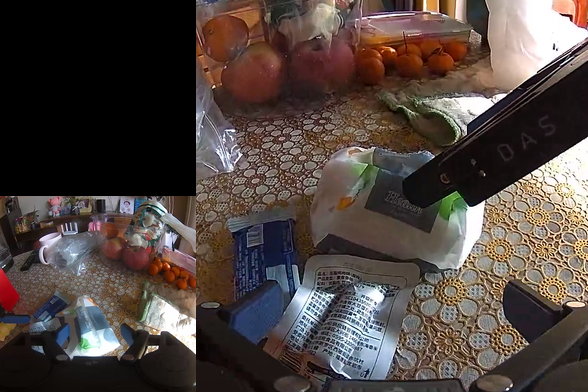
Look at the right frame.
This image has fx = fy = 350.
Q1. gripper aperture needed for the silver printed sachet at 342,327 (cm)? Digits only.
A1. 6.1

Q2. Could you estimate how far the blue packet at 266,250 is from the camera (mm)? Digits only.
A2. 211

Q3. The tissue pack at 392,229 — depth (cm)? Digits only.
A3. 21.8

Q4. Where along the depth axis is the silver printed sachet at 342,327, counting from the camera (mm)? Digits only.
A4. 167

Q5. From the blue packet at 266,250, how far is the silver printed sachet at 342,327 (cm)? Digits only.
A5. 7.8

